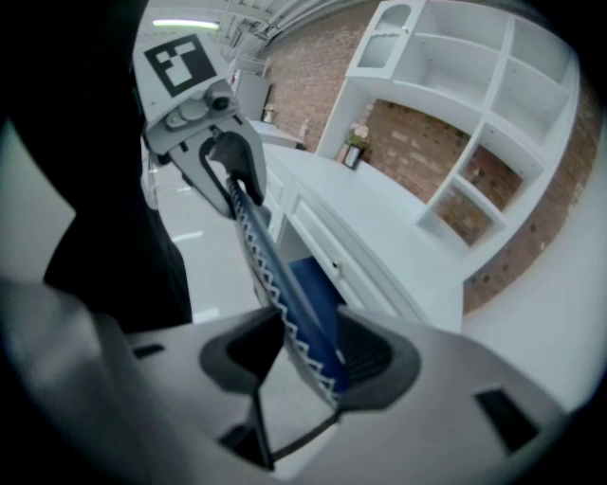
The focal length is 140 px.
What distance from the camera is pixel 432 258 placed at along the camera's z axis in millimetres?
369

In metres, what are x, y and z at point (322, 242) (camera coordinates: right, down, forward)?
(0.041, 0.012, 0.401)

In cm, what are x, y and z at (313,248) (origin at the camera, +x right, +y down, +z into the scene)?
(1.6, 3.3, 43.6)

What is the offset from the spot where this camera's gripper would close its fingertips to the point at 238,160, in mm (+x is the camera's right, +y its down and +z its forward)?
(-83, -153, 52)

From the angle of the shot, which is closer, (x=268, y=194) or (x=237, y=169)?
(x=237, y=169)

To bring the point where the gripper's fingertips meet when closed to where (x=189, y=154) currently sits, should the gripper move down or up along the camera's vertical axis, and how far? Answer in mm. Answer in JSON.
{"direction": "up", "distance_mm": 129}

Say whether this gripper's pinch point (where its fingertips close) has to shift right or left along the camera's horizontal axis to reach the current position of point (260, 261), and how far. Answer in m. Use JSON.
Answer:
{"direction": "left", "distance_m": 0.033}

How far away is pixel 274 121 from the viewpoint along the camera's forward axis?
68.57 inches

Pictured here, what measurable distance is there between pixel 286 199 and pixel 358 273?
37.2cm

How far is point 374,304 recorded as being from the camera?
291 mm

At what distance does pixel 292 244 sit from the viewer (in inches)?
29.55

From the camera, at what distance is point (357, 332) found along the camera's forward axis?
0.075m

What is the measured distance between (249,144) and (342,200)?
0.331 metres

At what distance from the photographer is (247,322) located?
0.067 metres

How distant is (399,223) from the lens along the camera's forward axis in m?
0.454

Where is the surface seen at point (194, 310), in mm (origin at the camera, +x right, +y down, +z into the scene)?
(-648, 414, 630)

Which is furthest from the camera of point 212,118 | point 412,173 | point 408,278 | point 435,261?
point 412,173

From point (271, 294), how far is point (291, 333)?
0.106 ft

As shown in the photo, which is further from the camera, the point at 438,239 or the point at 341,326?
the point at 438,239

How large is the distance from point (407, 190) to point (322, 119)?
1.041m

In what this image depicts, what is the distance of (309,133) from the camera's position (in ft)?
4.147

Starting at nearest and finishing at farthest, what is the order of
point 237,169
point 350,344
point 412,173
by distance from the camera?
point 350,344 < point 237,169 < point 412,173

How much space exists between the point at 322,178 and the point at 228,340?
554 millimetres

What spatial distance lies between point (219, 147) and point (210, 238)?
3.555 feet

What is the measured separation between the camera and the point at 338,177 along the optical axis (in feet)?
1.994

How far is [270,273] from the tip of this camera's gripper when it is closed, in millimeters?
34

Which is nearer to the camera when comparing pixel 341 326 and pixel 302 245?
pixel 341 326
